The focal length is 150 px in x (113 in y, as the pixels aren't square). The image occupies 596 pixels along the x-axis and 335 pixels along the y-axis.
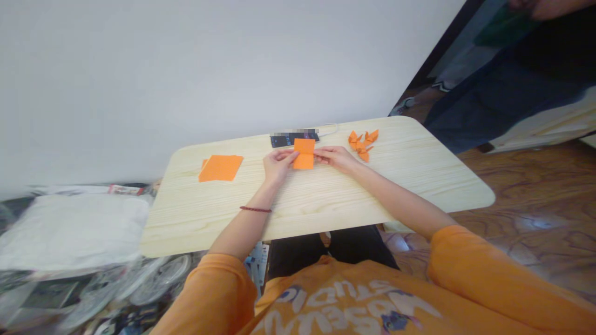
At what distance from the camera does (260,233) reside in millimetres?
298

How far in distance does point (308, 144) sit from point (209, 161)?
0.987 ft

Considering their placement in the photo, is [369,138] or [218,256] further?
[369,138]

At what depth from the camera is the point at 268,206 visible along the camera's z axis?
0.32 m

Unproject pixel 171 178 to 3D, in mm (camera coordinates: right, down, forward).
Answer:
(-361, 35, 413)

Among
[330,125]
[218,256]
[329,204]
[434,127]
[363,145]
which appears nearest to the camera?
[218,256]

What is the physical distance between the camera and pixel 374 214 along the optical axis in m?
0.32

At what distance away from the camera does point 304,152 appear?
0.36 metres

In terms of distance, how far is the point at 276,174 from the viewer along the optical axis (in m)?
0.33

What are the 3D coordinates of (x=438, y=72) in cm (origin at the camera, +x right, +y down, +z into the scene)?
(95.1, -88.5, 102.6)

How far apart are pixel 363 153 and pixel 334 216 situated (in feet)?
0.75

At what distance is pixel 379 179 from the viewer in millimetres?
306

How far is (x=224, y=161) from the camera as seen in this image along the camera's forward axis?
435mm

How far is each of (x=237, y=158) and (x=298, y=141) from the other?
203mm

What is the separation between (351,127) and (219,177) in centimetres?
42.8

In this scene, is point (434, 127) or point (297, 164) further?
point (434, 127)

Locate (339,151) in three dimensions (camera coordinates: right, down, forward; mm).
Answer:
(91, -56, 347)

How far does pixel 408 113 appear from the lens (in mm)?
1199

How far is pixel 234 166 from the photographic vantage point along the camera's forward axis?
1.378 feet

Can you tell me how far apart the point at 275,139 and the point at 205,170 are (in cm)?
23.2

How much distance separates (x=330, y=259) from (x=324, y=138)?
17.57 inches

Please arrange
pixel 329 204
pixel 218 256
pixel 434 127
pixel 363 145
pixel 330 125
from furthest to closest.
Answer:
1. pixel 434 127
2. pixel 330 125
3. pixel 363 145
4. pixel 329 204
5. pixel 218 256
